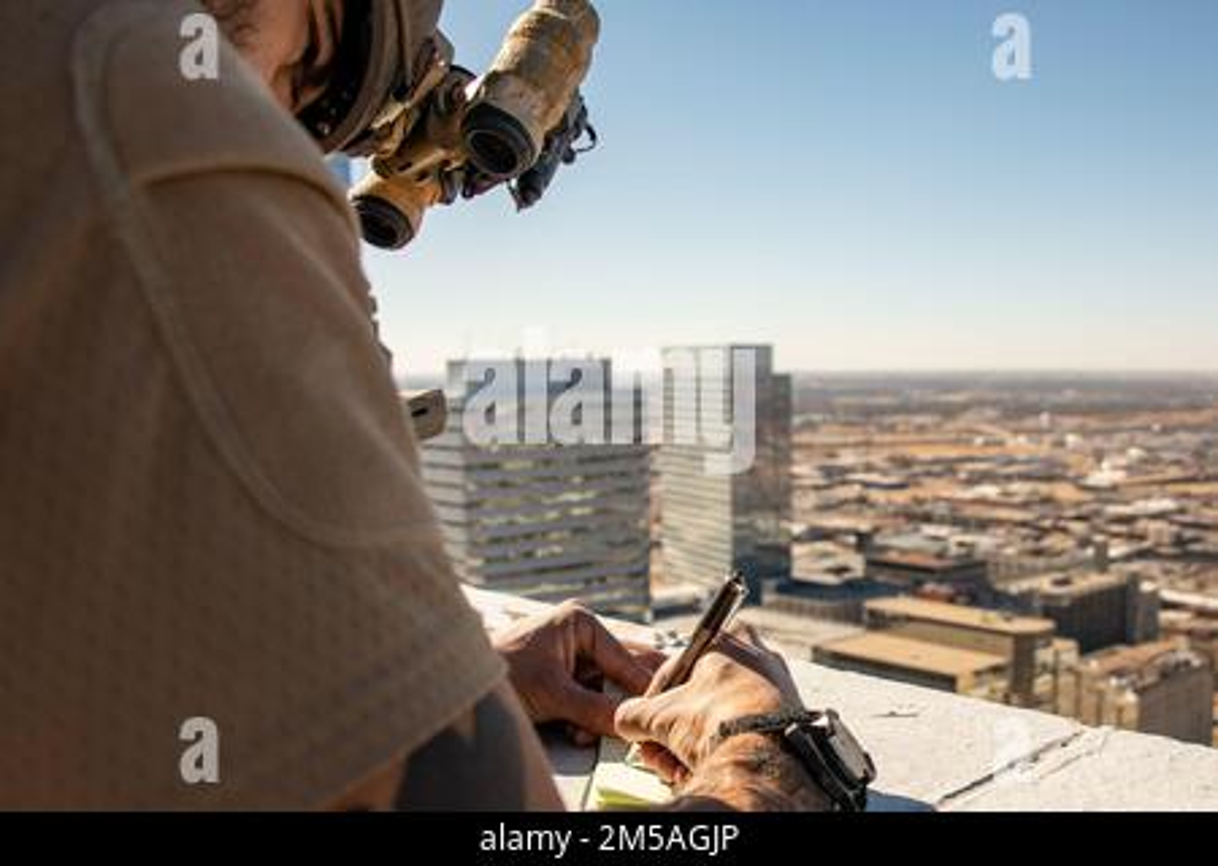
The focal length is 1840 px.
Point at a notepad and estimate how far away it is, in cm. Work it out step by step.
Location: (623, 780)
Edges: (596, 764), (667, 802)
Span in the image = √((667 − 596)² + (802 − 764)²) = 81 px
True span ≈ 4.7 cm
Depth = focal length × true span / span in the image = 1840 × 4.7 / 81 = 106.8 cm
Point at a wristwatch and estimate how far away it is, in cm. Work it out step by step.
Location: (816, 750)
Edges: (751, 715), (870, 783)
Span in the image = √((870 − 751)² + (783 − 715)²) = 137 px
True span ≈ 7.2 cm
Depth = focal length × true span / span in the image = 1840 × 7.2 / 137 = 96.7 cm
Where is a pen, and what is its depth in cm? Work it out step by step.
Location: (705, 631)
Edges: (656, 694), (742, 577)
Span in the image = √((742 − 656)² + (694 − 577)²) = 145 px
True span ≈ 8.6 cm
Depth = focal length × true span / span in the image = 1840 × 8.6 / 145 = 109.1 cm
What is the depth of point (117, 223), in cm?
66.7
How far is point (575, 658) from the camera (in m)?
1.178
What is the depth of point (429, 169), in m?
1.370
